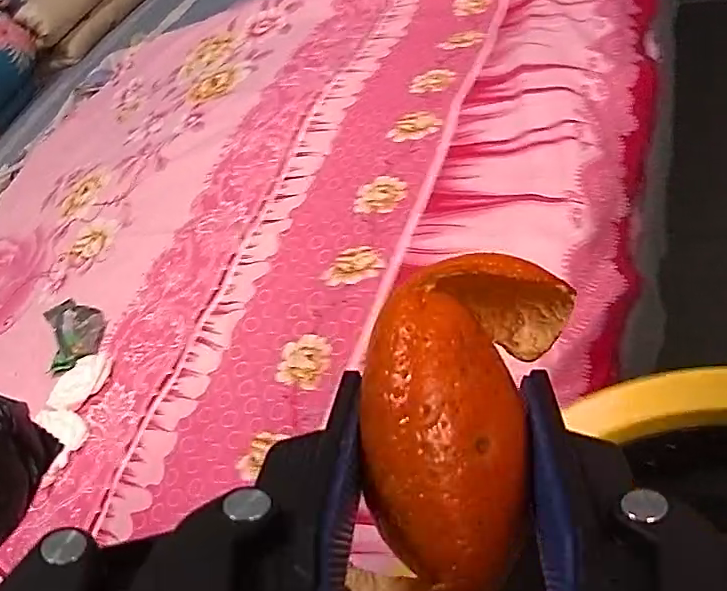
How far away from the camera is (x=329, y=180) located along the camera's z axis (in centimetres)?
60.0

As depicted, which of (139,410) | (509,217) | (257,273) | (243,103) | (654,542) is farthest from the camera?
(243,103)

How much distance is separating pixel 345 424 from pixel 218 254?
1.734 feet

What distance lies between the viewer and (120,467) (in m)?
0.470

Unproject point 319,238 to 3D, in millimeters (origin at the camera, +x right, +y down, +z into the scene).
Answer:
(-40, -51, 549)

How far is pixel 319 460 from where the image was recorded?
0.096 meters

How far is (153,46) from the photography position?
3.998ft

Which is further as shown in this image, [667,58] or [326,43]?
[326,43]

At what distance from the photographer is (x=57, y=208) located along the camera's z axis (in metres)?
0.912

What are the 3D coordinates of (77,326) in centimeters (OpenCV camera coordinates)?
(-30.5, 3.8, 60.4)

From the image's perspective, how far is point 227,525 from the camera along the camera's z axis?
0.081 metres

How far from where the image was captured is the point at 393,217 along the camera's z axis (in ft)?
1.703

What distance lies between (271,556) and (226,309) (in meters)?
0.484

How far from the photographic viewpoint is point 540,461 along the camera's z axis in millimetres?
96

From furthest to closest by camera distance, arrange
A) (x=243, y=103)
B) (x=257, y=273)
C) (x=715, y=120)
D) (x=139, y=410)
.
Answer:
(x=715, y=120) > (x=243, y=103) > (x=257, y=273) > (x=139, y=410)

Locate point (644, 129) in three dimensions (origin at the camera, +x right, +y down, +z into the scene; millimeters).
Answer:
(252, -148, 499)

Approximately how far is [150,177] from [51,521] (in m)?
0.494

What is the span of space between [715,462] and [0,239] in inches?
42.73

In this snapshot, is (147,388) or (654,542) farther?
(147,388)

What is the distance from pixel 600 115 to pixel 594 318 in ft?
0.665

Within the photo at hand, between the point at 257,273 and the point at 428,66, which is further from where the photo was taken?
the point at 428,66

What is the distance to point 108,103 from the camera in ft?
3.778

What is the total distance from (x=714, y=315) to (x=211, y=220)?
2.364 feet
